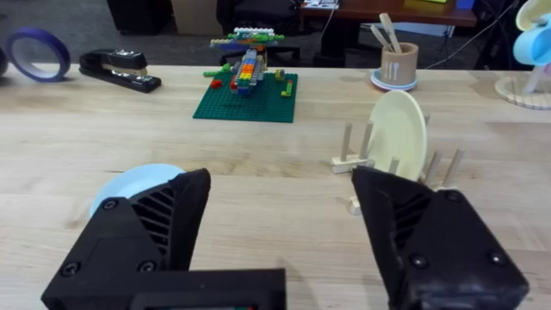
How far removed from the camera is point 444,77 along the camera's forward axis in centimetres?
60.3

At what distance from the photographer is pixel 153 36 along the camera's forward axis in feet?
10.34

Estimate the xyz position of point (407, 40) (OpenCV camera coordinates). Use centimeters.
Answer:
(119.2, -102.9, 293.3)

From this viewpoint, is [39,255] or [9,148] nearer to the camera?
[39,255]

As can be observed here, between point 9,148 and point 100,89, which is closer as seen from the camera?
point 9,148

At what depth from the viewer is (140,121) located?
1.634 feet

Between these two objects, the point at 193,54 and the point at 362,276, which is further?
the point at 193,54

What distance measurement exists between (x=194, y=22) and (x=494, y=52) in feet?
8.10

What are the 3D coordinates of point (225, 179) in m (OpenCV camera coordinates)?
(-0.069, 0.037, 0.398)

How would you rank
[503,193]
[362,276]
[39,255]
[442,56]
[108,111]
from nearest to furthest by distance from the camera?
1. [362,276]
2. [39,255]
3. [503,193]
4. [108,111]
5. [442,56]

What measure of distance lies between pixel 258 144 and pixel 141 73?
27.7cm

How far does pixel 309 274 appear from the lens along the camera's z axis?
30.0 cm

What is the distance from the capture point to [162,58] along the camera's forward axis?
8.982 feet

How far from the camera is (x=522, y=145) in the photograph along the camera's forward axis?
0.44 m

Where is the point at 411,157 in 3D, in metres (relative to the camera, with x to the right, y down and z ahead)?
(0.133, 0.007, 0.316)

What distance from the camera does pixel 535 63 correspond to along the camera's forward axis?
483 mm

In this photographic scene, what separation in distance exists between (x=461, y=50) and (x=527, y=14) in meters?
2.56

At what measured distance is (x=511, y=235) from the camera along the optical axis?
33.2cm

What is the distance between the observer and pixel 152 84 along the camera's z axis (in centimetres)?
57.2

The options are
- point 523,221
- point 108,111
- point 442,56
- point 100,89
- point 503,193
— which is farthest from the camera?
point 442,56

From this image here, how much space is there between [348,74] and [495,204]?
13.73 inches

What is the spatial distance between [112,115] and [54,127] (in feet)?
0.27

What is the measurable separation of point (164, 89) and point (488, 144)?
1.747ft
